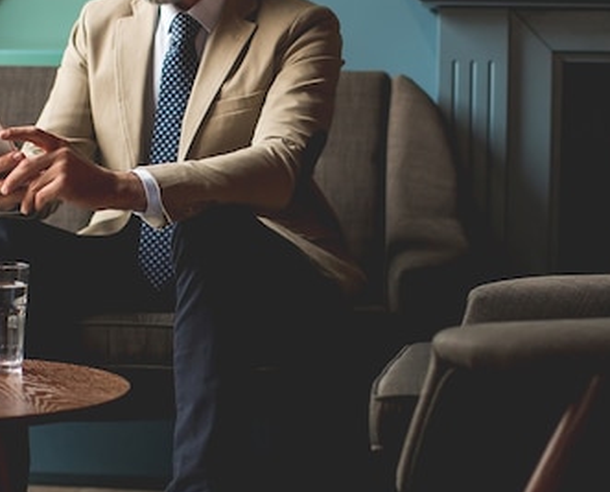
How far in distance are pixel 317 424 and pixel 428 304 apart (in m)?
0.43

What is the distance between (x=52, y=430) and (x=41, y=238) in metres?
0.88

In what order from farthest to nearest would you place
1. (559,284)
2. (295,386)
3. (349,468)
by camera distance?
(349,468)
(295,386)
(559,284)

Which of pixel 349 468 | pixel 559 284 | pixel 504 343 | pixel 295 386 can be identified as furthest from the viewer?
pixel 349 468

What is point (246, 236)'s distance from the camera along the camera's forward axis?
8.16 feet

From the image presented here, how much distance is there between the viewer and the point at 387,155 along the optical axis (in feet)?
10.2

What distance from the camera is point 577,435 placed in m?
1.66

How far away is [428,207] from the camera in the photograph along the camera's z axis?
9.93ft

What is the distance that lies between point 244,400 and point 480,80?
107cm

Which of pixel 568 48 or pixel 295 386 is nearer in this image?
pixel 295 386

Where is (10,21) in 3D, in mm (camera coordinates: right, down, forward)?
(-649, -495, 3474)

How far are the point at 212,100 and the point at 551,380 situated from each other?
1.16m

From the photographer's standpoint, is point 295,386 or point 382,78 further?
point 382,78

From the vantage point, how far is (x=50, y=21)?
11.4 feet

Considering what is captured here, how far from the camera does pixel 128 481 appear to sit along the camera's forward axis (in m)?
3.35

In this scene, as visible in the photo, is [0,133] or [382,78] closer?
[0,133]

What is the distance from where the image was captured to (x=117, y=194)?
2.44m

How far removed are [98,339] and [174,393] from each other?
0.16m

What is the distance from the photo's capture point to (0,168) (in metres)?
2.45

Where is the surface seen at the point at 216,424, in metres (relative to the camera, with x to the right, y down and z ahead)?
(-0.13, 0.27, 2.39)

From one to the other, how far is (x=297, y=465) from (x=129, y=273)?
2.31 ft

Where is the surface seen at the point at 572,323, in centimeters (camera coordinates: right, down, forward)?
(28, 8, 165)

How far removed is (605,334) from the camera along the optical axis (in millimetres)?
1618
